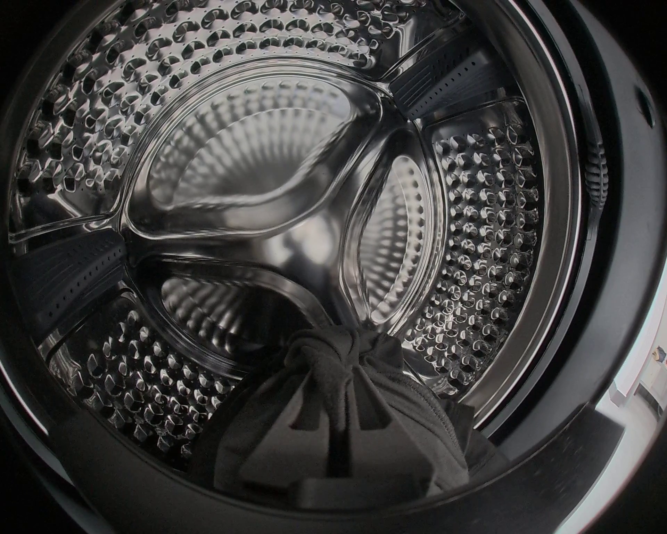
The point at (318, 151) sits 7.8 inches from the camera.
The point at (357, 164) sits 8.3 inches from the camera.
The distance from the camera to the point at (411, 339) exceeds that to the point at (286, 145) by 4.5 inches.
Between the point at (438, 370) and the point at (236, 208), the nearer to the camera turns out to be the point at (236, 208).
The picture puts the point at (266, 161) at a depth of 7.5 inches.
